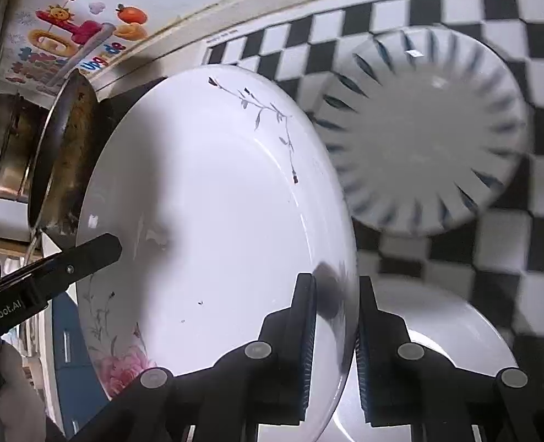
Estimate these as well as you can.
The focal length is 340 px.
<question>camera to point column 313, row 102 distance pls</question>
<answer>13.3 inches</answer>
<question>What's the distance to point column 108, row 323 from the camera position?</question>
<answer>7.8 inches</answer>
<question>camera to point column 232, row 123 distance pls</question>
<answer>5.9 inches</answer>
